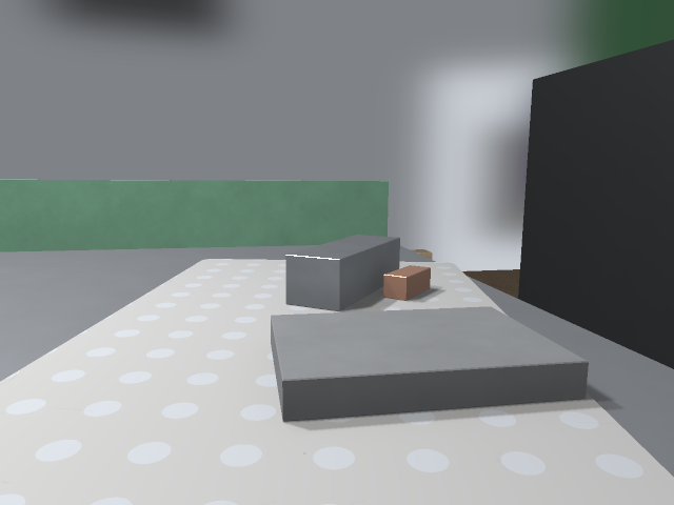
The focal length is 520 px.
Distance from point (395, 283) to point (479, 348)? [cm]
25.7
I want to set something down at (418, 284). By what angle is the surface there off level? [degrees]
90
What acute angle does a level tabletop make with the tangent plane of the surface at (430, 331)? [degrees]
0
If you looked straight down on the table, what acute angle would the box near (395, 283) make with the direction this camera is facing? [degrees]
32
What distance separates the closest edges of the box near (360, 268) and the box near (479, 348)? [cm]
10.0
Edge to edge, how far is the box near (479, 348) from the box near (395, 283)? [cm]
13.5
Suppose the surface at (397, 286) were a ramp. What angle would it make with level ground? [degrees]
90
